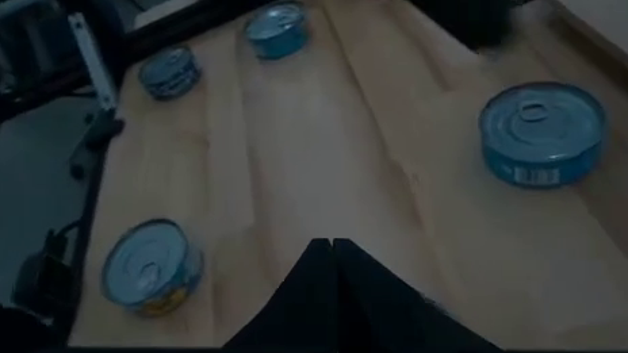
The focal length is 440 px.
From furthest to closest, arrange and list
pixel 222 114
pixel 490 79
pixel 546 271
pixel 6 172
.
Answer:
1. pixel 6 172
2. pixel 222 114
3. pixel 490 79
4. pixel 546 271

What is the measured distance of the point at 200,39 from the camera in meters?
0.691

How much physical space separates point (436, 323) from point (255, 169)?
15.90 inches

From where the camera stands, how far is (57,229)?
460mm

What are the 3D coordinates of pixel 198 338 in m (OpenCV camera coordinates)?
(-0.095, 0.133, 0.351)

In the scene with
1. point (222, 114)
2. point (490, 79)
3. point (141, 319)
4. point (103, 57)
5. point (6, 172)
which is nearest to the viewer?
point (141, 319)

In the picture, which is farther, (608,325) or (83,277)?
(83,277)

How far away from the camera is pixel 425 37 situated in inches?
20.04

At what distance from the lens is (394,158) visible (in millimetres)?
409

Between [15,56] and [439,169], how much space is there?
6.017ft

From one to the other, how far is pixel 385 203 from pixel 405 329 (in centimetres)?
32.1

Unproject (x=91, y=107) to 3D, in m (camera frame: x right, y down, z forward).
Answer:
(-0.360, -0.111, 0.683)

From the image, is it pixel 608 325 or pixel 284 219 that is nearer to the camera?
pixel 608 325

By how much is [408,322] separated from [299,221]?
33.4 centimetres

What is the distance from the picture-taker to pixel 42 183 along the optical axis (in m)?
2.221

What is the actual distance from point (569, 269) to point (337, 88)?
296 mm

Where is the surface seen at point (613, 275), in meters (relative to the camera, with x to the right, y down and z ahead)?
(0.191, 0.063, 0.290)

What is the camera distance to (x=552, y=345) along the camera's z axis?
0.275 m

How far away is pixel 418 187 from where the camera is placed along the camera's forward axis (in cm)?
38.1

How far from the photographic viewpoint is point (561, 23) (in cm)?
45.4

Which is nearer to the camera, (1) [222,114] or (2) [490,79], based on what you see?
(2) [490,79]

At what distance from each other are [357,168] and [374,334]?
353mm

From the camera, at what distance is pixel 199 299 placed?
1.230ft
